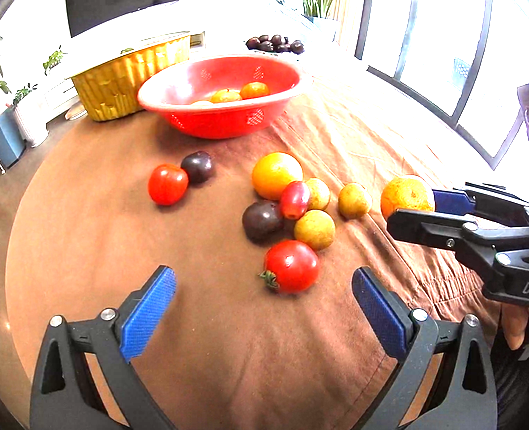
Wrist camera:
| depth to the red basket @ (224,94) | 8.4 inches |
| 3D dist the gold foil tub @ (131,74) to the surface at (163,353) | 12.2 inches |
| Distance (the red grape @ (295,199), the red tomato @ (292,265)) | 1.7 inches |
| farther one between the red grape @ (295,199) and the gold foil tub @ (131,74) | the gold foil tub |
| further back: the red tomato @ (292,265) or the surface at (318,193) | the surface at (318,193) |
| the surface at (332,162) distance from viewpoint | 7.9 inches |
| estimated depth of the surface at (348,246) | 5.8 inches |
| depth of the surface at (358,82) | 14.5 inches |
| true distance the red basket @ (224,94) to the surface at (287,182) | 5.7 inches |
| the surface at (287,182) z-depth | 5.7 inches |
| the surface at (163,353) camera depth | 3.9 inches |
